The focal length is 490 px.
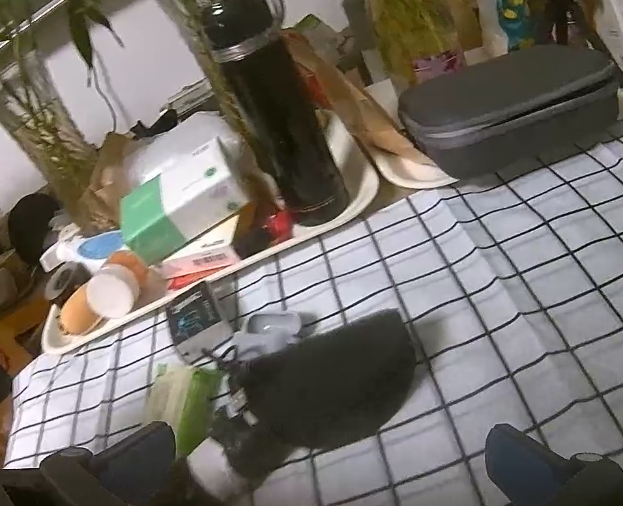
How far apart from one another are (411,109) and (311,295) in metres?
0.205

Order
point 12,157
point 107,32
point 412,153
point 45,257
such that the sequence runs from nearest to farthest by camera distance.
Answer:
1. point 412,153
2. point 45,257
3. point 107,32
4. point 12,157

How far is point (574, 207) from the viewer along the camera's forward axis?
0.375m

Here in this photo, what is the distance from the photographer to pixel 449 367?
0.314 meters

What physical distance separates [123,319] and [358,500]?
331 mm

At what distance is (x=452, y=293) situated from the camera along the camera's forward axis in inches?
14.25

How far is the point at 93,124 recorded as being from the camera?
3.588ft

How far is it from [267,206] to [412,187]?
0.154m

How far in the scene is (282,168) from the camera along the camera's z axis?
18.52 inches

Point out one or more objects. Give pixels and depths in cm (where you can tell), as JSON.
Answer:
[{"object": "sock", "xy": [215, 473], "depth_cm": 28.7}, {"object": "cable", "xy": [234, 402]}]

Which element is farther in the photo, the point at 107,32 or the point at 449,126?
the point at 107,32

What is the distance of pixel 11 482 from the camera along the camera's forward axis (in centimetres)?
7.1

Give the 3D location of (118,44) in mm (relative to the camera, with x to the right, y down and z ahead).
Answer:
(-444, -491, 999)

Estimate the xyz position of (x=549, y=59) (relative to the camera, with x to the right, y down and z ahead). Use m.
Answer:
(0.234, -0.202, 0.425)

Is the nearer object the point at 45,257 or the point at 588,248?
the point at 588,248

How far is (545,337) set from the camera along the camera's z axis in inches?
11.69

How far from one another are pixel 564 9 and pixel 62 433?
722 millimetres

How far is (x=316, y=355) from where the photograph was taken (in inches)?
12.09
